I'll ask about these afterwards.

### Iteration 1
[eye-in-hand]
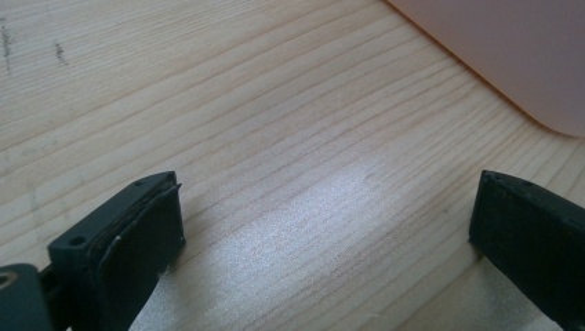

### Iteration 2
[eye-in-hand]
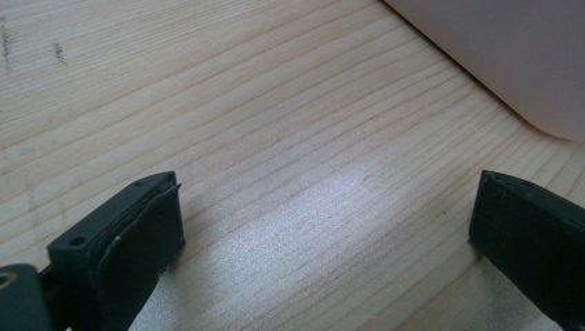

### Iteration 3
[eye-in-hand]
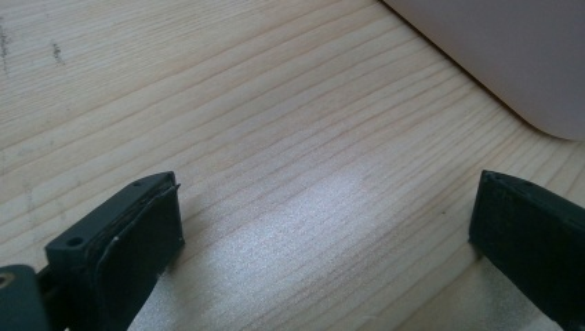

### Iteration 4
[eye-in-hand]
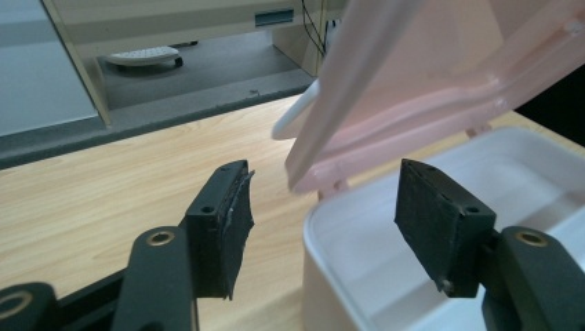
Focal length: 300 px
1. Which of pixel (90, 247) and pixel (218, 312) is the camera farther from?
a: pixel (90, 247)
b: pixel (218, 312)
a: pixel (90, 247)
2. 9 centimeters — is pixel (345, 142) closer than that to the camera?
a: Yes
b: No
b: No
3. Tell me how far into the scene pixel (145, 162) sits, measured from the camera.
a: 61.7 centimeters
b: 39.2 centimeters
b: 39.2 centimeters
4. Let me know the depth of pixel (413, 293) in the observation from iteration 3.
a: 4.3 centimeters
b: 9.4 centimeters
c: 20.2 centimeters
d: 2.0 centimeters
b: 9.4 centimeters
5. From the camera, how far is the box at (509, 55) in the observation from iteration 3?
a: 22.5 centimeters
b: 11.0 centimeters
b: 11.0 centimeters
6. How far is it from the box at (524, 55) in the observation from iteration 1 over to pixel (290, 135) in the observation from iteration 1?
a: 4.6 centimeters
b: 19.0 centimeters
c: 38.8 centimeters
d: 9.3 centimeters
d: 9.3 centimeters
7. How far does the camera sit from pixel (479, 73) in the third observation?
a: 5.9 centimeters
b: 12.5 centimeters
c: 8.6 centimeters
b: 12.5 centimeters
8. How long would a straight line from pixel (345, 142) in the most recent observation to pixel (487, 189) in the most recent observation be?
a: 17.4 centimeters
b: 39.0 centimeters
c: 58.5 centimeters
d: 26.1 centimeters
a: 17.4 centimeters
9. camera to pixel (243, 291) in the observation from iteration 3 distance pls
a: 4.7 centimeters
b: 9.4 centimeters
b: 9.4 centimeters
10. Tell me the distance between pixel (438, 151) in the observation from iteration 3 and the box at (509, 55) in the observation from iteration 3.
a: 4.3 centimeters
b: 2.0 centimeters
a: 4.3 centimeters
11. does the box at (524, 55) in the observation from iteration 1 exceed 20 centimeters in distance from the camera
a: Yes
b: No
b: No
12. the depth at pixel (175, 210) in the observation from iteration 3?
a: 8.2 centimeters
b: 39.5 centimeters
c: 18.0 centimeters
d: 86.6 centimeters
a: 8.2 centimeters
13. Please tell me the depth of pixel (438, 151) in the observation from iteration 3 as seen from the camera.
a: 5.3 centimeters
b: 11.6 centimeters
b: 11.6 centimeters
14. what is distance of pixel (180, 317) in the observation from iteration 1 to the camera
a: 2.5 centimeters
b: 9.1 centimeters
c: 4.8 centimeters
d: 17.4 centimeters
b: 9.1 centimeters
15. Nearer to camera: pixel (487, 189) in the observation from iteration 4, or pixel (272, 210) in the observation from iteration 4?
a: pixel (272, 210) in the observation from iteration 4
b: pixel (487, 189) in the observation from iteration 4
b: pixel (487, 189) in the observation from iteration 4
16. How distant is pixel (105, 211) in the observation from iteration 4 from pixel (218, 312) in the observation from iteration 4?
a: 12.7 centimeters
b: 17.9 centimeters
b: 17.9 centimeters
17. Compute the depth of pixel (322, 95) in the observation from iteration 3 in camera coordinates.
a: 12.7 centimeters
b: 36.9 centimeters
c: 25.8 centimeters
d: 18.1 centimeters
a: 12.7 centimeters
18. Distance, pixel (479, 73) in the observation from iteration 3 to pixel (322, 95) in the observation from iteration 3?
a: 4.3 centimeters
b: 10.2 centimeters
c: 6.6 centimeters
c: 6.6 centimeters
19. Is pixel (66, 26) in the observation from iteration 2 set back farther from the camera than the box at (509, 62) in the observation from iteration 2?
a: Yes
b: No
a: Yes
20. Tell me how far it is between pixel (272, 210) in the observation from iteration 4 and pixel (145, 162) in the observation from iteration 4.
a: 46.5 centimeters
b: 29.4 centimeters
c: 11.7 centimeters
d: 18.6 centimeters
d: 18.6 centimeters
